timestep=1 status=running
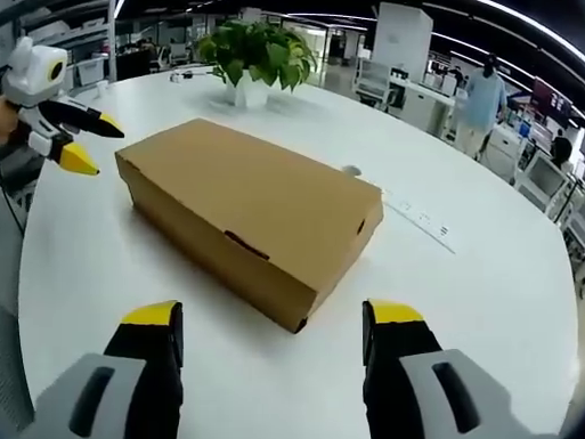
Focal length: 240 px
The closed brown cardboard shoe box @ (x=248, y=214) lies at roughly nineteen centimetres from the camera.
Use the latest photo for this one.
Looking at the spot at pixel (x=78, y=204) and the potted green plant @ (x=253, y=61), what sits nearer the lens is the spot at pixel (x=78, y=204).
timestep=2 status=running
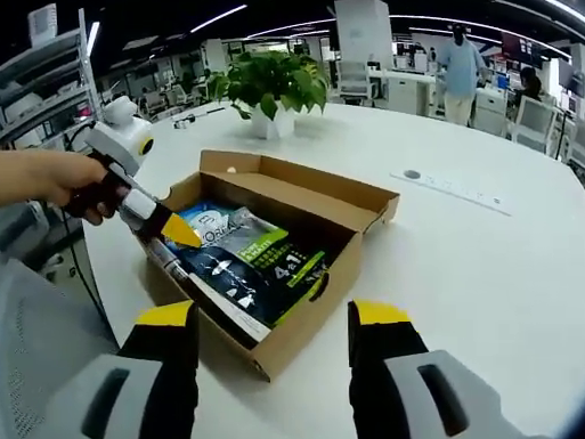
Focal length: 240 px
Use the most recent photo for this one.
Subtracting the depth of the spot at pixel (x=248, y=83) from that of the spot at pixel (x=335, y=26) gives three hundred seventy-nine centimetres.
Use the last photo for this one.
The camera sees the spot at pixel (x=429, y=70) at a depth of three hundred seventy-eight centimetres.
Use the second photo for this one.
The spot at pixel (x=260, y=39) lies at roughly five hundred eighteen centimetres from the camera.
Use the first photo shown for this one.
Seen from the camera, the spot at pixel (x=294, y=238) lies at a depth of eighteen centimetres.
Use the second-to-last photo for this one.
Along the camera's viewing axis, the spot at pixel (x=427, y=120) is two hundred forty-six centimetres out.
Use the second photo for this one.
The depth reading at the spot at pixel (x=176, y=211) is thirty-seven centimetres.
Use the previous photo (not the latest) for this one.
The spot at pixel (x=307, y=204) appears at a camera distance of twenty-one centimetres.
